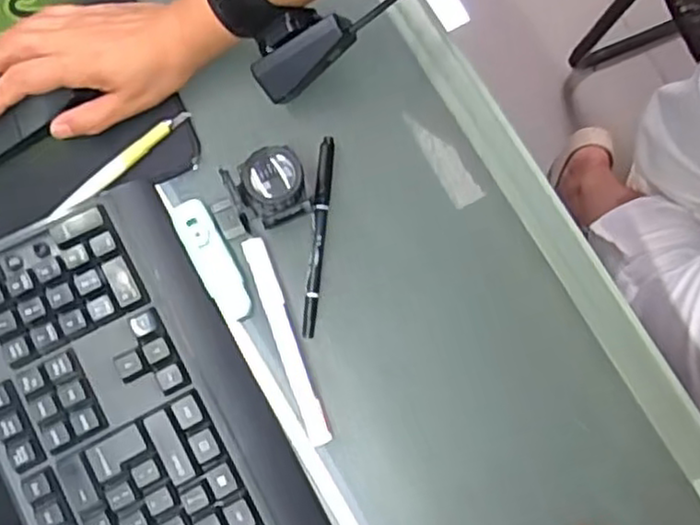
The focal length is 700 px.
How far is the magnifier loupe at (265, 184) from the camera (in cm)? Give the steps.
Edges: (230, 198), (304, 171)
Physical size across the view ~ 5.3 cm
Size in the image = sqrt((304 - 230)**2 + (198 - 171)**2) = 79 px
Distance = focal length * physical size / size in the image = 700 * 5.3 / 79 = 47.0 cm
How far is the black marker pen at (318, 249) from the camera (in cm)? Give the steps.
Edges: (328, 136), (305, 338)
Physical size across the view ~ 14.0 cm
Size in the image = sqrt((328 - 305)**2 + (338 - 136)**2) = 203 px
Distance = focal length * physical size / size in the image = 700 * 14.0 / 203 = 48.3 cm
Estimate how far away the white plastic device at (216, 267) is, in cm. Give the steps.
Edges: (181, 203), (243, 319)
Physical size across the view ~ 9.0 cm
Size in the image = sqrt((243 - 181)**2 + (319 - 203)**2) = 132 px
Distance = focal length * physical size / size in the image = 700 * 9.0 / 132 = 47.7 cm
